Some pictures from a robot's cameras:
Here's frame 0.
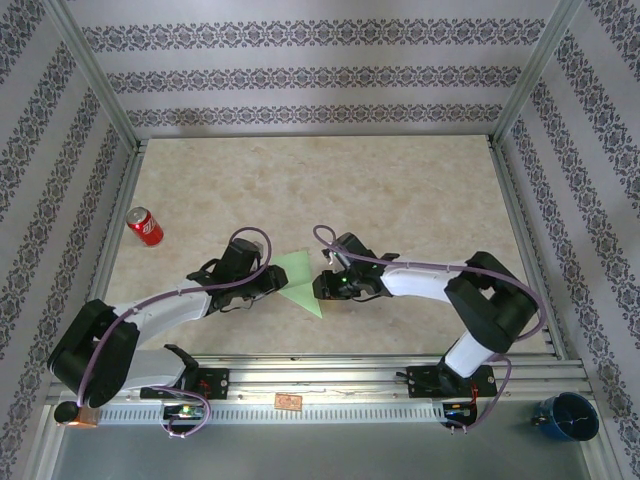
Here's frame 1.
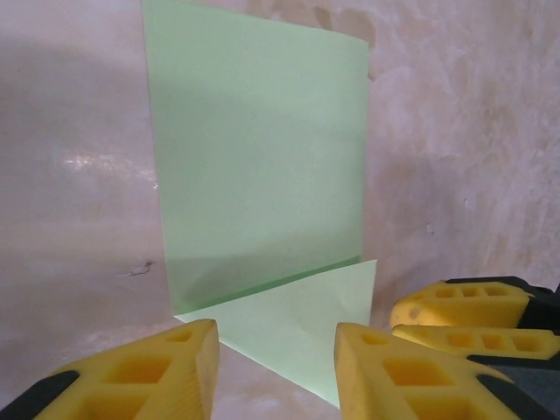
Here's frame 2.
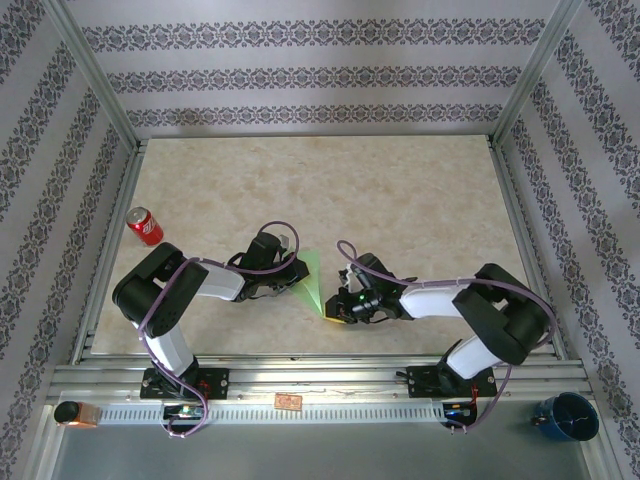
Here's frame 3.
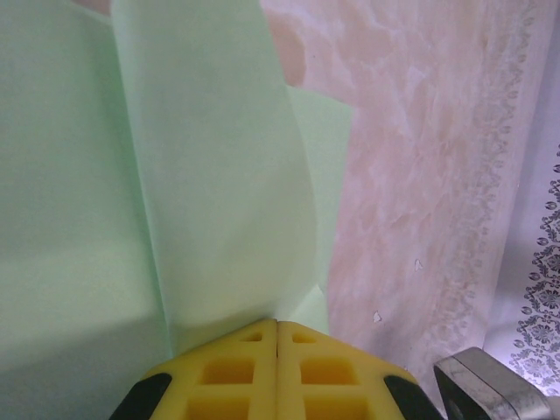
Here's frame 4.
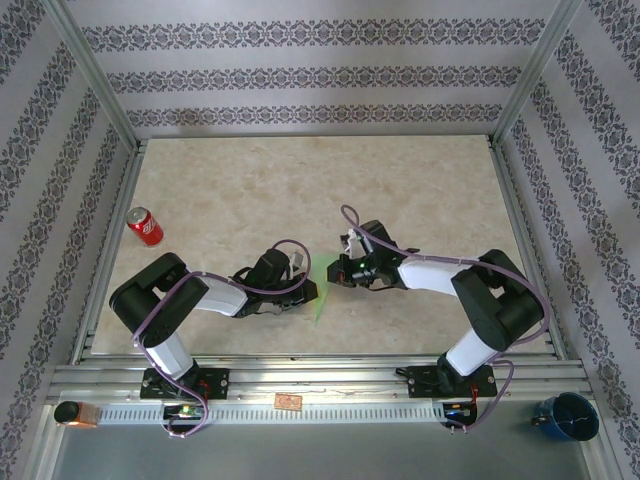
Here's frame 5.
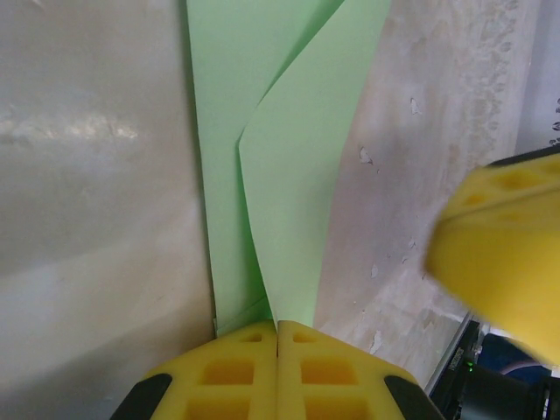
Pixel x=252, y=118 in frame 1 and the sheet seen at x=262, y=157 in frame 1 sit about 1.5 cm from each other.
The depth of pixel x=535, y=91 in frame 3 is 47.2 cm.
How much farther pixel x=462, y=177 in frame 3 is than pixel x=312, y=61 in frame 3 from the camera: 14.9 cm.
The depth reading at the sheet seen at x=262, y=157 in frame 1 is 13.3 cm.
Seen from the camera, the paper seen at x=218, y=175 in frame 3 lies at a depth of 7.1 cm.
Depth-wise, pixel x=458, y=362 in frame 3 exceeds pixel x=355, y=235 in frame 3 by 2.5 cm.
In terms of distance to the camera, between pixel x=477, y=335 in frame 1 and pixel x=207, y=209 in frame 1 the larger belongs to pixel x=477, y=335 in frame 1.
